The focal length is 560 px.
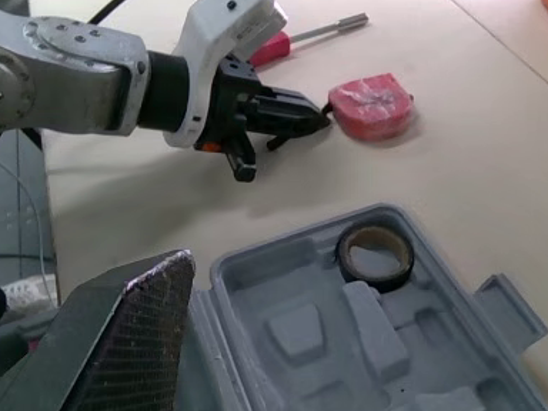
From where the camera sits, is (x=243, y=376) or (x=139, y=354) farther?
(x=243, y=376)

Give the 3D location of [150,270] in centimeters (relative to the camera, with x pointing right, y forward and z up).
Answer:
(-1.9, 8.8, -1.0)

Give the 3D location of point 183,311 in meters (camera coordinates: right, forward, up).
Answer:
(-0.015, 0.098, -0.018)

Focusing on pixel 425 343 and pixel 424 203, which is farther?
pixel 424 203

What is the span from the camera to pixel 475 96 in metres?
0.43

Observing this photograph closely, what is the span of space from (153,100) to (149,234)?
0.08 m

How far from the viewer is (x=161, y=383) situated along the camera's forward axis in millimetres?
86

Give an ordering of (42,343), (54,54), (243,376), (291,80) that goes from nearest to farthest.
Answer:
1. (42,343)
2. (243,376)
3. (54,54)
4. (291,80)

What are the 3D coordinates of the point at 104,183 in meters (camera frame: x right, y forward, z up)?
(-0.114, 0.394, 0.015)

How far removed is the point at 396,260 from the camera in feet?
1.03

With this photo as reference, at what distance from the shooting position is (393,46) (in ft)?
1.61

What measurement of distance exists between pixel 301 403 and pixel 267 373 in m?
0.02

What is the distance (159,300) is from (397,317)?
0.729 feet

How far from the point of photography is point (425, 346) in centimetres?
27.5

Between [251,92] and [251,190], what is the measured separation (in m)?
0.06

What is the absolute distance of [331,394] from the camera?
0.27 m

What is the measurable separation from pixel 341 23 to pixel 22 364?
492 millimetres

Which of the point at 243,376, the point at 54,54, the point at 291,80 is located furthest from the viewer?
the point at 291,80

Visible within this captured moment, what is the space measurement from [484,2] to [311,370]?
43.6 centimetres

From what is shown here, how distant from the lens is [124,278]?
0.08 metres

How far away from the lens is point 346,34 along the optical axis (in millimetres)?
511

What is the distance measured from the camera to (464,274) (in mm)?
309

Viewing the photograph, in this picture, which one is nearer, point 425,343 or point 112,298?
point 112,298
